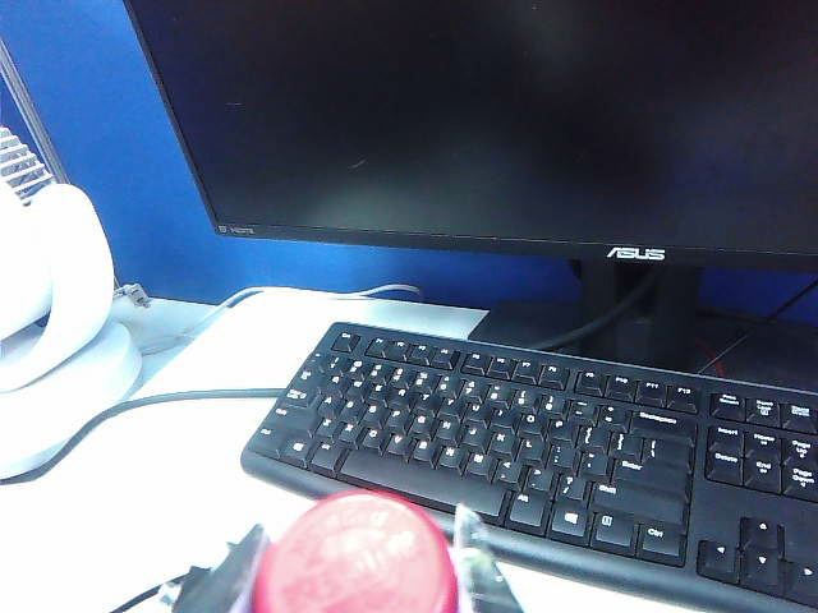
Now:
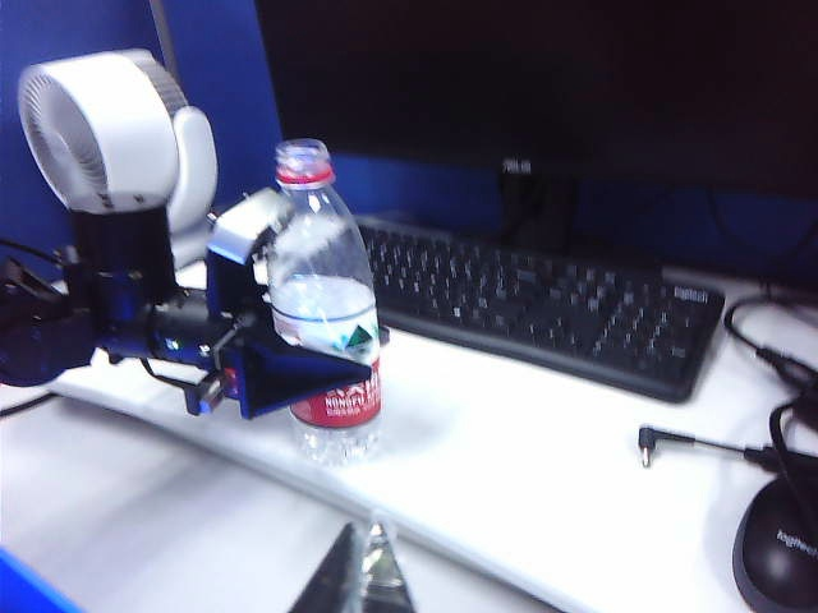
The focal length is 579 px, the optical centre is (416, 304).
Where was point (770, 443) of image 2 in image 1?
out of view
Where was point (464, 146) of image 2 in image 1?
[535, 227]
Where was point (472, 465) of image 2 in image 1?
out of view
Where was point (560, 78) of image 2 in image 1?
[740, 108]
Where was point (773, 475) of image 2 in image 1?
out of view
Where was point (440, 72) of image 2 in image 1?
[488, 109]
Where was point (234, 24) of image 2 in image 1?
[108, 42]
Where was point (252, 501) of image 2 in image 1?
out of view
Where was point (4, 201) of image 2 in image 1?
out of view
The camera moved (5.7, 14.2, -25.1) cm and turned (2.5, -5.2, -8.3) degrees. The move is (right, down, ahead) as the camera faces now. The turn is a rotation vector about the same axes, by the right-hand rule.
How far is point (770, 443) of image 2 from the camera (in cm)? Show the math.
Same point in image 1: out of view, so can't triangulate
Depth by eye ~ 41.7 cm
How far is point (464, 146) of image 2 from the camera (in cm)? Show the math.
Same point in image 1: (535, 227)
Lens distortion: small
With the camera's turn undone = (535, 227) rotated by (-2.5, 5.2, 8.3) degrees = (598, 273)
Shift in x = 598 - 464 = 134 px
Pixels from centre = 598 - 416 = 182 px
Depth = (focal length * move right - pixels from centre * move ahead) / shift = (579 * 5.7 - 182 * (-25.1)) / 134 = (3300.3 - (-4568.2)) / 134 = 7868.5 / 134 = 58.7 cm
